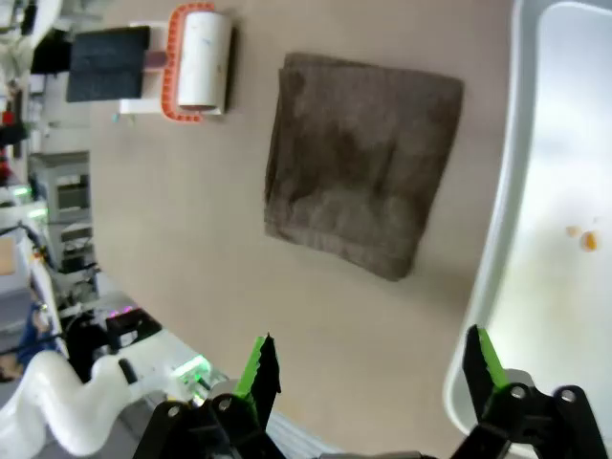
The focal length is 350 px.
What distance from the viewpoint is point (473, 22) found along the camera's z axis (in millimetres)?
193

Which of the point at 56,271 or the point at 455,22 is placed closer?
the point at 455,22

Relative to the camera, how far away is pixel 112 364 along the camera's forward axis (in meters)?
0.59

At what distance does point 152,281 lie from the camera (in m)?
0.54

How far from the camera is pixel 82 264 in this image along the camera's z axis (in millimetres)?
1786

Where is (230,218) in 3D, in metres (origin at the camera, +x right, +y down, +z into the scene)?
(-0.077, -0.024, 0.381)

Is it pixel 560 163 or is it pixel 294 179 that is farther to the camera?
pixel 294 179

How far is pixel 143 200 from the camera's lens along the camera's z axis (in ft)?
1.65

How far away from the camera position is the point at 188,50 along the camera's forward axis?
309 millimetres

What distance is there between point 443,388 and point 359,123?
23.0cm

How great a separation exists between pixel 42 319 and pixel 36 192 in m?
0.91

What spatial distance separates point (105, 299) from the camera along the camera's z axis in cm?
192.5

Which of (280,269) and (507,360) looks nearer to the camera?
(507,360)

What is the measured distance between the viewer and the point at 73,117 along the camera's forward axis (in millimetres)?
2707

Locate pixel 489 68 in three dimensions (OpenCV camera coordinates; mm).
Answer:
(130, -118, 196)

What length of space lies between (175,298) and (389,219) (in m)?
0.36

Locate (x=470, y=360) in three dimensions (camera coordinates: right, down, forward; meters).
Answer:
(0.061, 0.043, 0.109)

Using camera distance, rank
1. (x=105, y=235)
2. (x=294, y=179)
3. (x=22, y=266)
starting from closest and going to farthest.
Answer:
(x=294, y=179) → (x=105, y=235) → (x=22, y=266)

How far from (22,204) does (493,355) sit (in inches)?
92.11

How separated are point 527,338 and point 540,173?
11.8cm

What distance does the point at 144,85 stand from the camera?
31.7cm

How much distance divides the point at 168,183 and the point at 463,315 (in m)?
0.39

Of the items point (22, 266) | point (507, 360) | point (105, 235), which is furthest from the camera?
point (22, 266)
